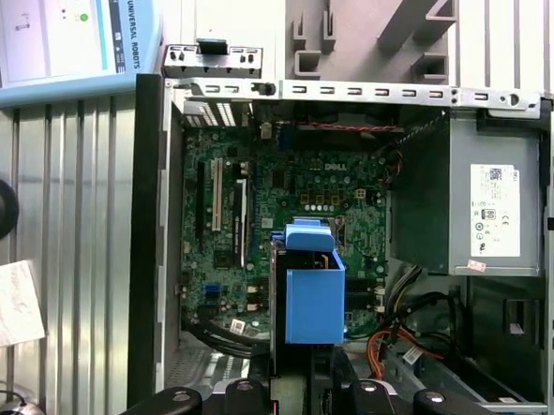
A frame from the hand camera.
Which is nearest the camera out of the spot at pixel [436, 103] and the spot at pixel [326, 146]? The spot at pixel [436, 103]
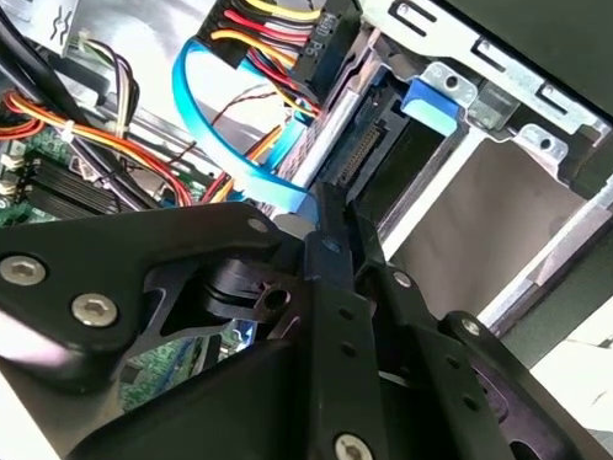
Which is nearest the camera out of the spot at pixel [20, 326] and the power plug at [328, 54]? The spot at pixel [20, 326]
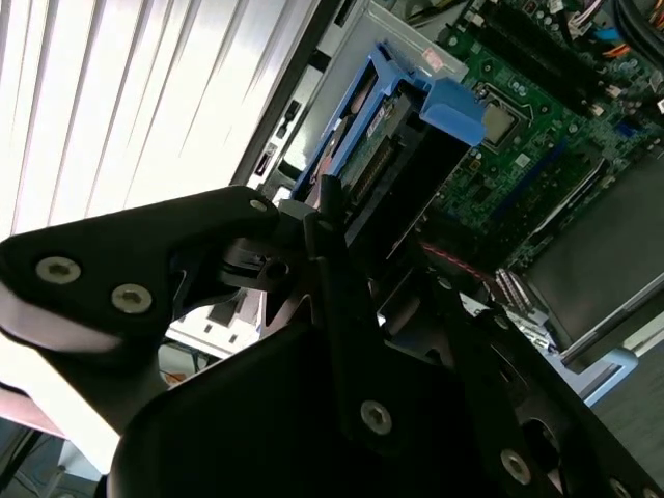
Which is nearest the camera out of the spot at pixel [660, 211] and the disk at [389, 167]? The disk at [389, 167]
